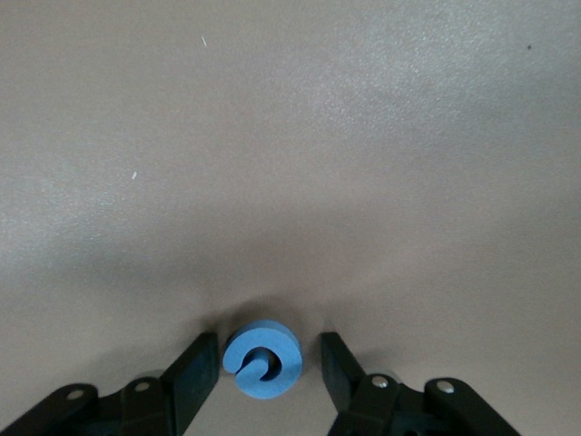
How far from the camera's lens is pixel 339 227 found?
143mm

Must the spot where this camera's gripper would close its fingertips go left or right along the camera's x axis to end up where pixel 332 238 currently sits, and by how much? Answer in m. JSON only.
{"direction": "right", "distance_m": 0.027}

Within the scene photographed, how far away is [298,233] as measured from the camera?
14.4 cm

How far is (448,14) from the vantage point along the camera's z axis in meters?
0.131

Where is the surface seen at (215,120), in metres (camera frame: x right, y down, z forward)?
(-0.030, -0.039, 0.138)

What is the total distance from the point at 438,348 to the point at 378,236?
0.056m

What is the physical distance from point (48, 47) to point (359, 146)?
12.8 cm

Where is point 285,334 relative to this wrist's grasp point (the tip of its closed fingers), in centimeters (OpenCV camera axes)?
(0.8, -1.4, -2.5)

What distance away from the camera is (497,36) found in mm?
131

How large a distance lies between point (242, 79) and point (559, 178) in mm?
131

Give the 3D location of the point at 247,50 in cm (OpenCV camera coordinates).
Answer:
(-1.7, -6.5, 13.4)

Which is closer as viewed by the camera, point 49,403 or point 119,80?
point 49,403

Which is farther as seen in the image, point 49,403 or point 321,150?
point 321,150

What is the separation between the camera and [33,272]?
149 mm

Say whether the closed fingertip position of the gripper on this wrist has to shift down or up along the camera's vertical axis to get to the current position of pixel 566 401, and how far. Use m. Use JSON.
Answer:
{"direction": "down", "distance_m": 0.020}

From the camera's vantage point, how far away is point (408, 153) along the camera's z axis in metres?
0.138

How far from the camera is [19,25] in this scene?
0.135 meters

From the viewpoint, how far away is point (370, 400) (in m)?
0.104

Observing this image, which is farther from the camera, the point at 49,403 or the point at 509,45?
the point at 509,45

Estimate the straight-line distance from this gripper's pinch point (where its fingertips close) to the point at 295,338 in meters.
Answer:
0.024

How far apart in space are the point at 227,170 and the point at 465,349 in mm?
126

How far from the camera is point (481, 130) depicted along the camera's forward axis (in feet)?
0.448

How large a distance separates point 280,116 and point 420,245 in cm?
7.7

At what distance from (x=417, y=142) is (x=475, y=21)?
4.9 centimetres

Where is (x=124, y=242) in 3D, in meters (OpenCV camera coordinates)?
(-0.070, 0.010, 0.146)
